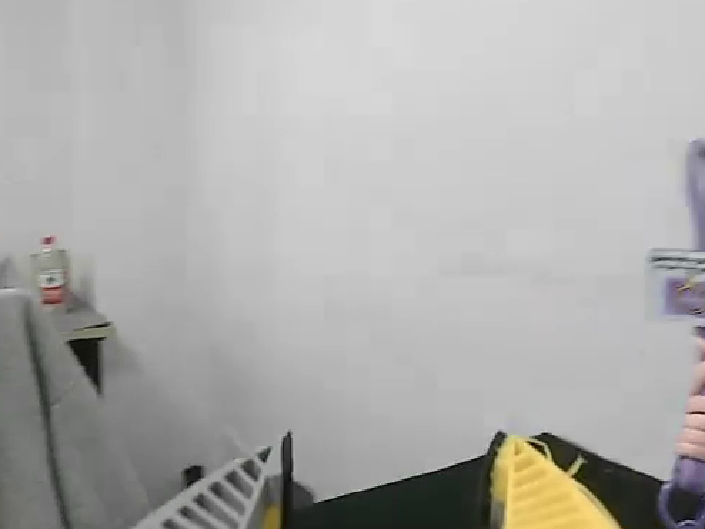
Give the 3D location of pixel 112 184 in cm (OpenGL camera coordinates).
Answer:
(-66.5, 22.1, -177.6)

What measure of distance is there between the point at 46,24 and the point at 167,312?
0.841 metres

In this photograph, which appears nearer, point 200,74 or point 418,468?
point 418,468

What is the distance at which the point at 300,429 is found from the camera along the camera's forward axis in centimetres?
147.1

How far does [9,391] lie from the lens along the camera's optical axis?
64.8 cm

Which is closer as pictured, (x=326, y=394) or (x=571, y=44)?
(x=571, y=44)

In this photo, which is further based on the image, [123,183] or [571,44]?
[123,183]

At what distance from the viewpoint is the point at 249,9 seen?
1538 millimetres

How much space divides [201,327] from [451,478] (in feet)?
4.165

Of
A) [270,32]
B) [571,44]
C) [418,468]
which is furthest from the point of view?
[270,32]

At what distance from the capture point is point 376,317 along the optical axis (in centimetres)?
122.0

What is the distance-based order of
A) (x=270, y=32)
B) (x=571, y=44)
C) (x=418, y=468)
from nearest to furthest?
(x=571, y=44)
(x=418, y=468)
(x=270, y=32)

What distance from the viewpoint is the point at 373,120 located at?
3.913 ft

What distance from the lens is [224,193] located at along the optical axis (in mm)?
1715

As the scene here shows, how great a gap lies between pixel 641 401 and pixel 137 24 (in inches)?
61.22

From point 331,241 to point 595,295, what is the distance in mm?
604

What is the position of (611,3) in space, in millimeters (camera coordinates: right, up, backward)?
(313, 316, -803)

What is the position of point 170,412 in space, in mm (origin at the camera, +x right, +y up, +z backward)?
(-530, -432, -1869)

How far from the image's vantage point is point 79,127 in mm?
1735

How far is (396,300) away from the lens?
1.170 m

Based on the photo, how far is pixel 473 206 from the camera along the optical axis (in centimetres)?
101.0

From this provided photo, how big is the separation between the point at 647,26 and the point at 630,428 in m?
0.482

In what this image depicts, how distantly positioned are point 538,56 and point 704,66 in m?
0.225
